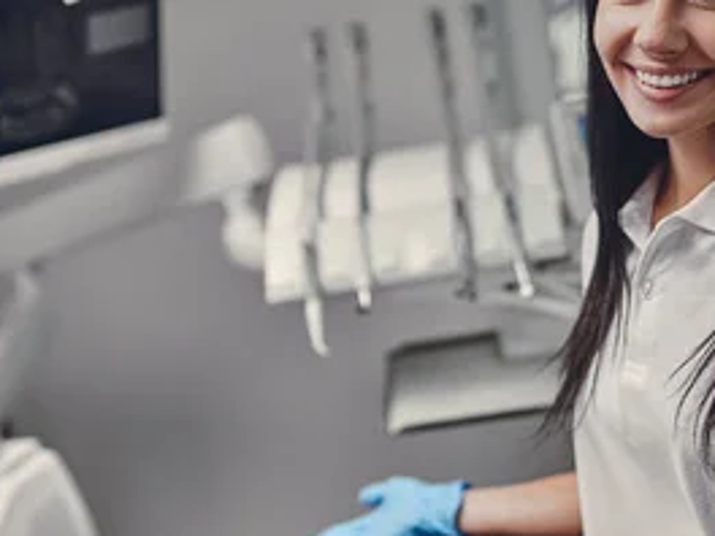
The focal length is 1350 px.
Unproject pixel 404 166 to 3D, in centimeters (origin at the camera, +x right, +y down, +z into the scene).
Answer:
(7, -15, 196)

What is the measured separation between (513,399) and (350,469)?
677 mm

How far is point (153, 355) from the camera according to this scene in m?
2.52

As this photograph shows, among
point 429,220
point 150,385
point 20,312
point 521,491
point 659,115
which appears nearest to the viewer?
point 659,115

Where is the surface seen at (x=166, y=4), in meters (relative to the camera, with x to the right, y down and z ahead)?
(-0.34, -0.46, 2.36)

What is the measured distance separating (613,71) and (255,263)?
0.99m

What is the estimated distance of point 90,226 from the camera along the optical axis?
2.01 m

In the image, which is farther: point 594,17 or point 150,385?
point 150,385

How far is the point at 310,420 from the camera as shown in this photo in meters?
2.49

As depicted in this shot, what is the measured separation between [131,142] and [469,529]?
0.83m

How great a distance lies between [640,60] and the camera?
3.58 ft

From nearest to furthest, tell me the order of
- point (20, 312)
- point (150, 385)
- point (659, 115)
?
point (659, 115), point (20, 312), point (150, 385)

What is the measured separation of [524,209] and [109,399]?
3.55 feet

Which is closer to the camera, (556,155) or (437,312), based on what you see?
(556,155)

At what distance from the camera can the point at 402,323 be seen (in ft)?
7.83

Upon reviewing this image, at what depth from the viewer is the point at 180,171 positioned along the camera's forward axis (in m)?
1.98

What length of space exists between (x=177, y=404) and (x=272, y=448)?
196 millimetres

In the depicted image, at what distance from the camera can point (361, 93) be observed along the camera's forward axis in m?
2.02

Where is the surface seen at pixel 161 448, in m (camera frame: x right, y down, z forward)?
(-0.37, 0.34, 2.56)

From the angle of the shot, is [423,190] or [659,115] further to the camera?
[423,190]

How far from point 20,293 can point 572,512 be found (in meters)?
1.10

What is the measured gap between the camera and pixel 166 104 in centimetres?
221

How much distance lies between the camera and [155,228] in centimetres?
245
